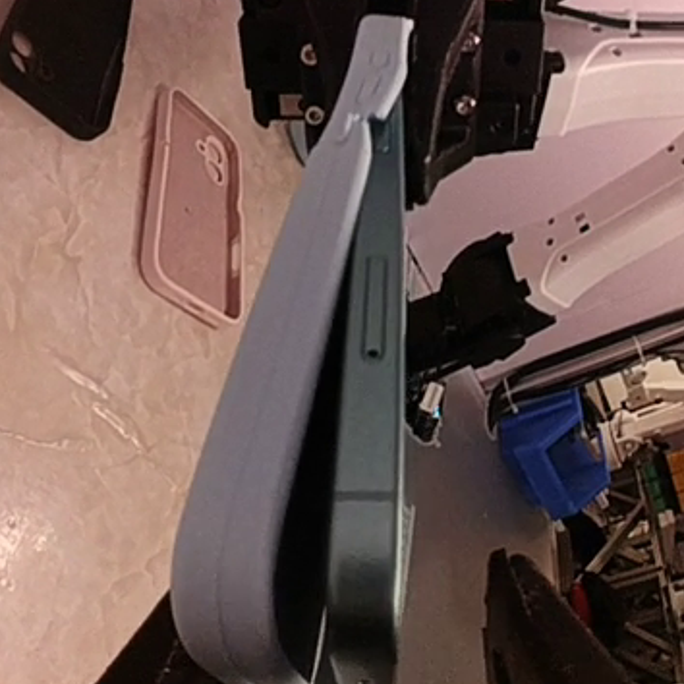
Q1. How far should the end effector advance along its axis to be level with the phone at pixel <58, 55>?
A1. Approximately 28.1 cm.

Q2. In the end effector's frame, where vertically is the phone at pixel <58, 55> compared with the gripper's line of pointing?
A2. About 3.5 cm up.

Q3. Tell me which way, left or right, the TCP should go for the phone at pixel <58, 55>.
A3. Left, that's it.

